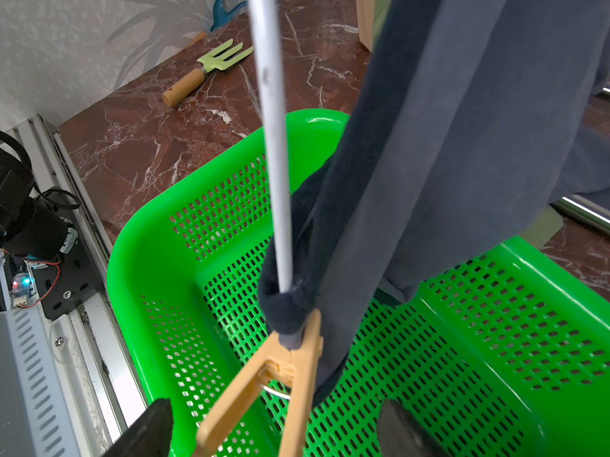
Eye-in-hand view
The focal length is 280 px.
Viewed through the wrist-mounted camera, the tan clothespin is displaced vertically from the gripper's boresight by 1.3 centimeters up.
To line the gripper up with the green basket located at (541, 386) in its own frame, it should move 20.7 centimeters to the right and 9.7 centimeters down.
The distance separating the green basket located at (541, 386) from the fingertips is 24.5 centimeters.
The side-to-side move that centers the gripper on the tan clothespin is 0.2 centimeters to the right.
